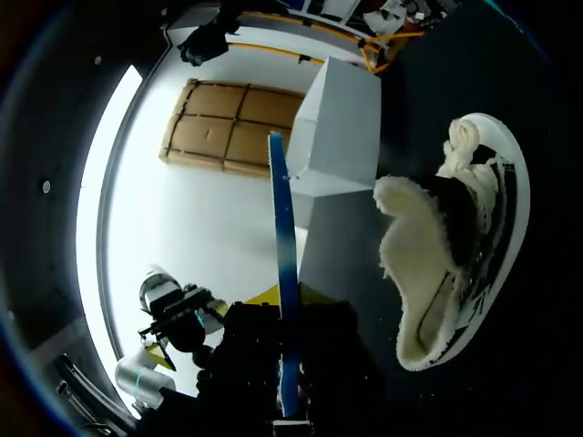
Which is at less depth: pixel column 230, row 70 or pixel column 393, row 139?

Pixel column 393, row 139.

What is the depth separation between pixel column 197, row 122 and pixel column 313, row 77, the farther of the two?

0.2 m.

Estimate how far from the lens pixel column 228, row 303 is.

1.5 m.

